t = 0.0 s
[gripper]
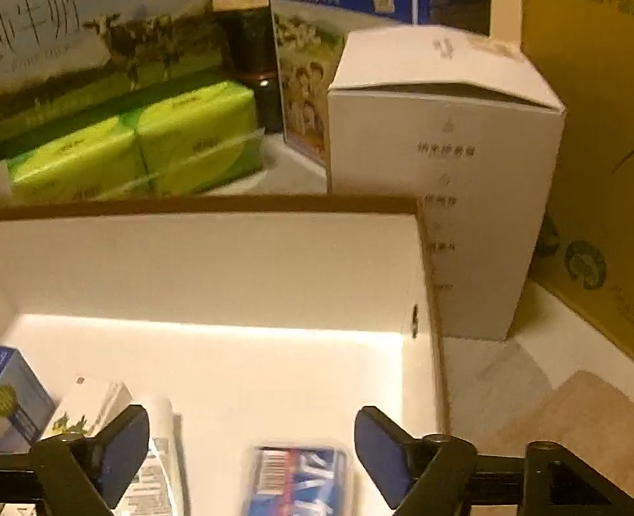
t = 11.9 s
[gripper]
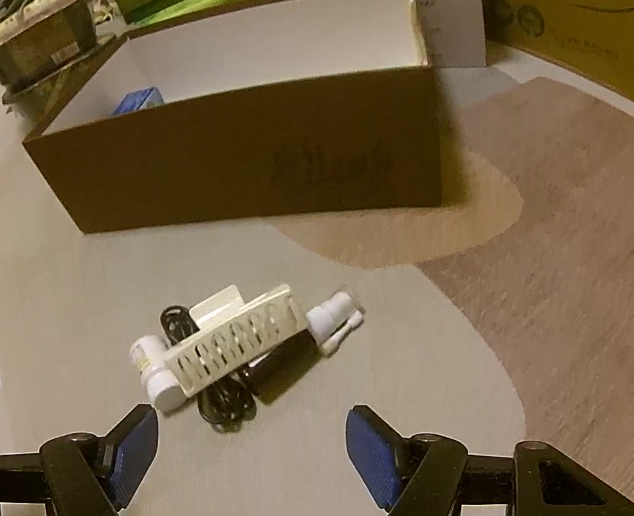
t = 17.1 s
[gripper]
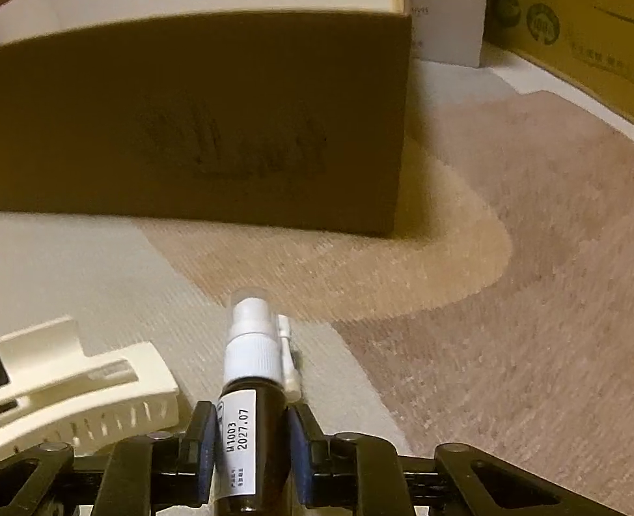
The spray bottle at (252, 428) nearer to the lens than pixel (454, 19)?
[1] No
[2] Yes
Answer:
[2] Yes
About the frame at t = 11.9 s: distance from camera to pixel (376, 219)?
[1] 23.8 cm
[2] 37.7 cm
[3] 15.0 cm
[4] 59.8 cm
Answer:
[2] 37.7 cm
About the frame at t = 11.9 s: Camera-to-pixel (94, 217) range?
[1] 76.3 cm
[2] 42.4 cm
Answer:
[2] 42.4 cm
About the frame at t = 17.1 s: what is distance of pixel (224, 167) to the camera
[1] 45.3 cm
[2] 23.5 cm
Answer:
[2] 23.5 cm
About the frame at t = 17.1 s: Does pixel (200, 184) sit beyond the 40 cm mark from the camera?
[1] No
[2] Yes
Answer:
[1] No
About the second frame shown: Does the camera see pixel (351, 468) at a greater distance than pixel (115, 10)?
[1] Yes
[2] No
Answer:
[2] No
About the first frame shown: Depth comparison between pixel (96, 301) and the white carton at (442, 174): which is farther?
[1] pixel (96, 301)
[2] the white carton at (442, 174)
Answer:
[1] pixel (96, 301)
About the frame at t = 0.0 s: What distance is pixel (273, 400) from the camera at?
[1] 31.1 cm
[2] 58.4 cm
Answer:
[1] 31.1 cm
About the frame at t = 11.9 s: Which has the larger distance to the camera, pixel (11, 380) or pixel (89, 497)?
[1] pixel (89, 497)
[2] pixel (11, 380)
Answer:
[2] pixel (11, 380)
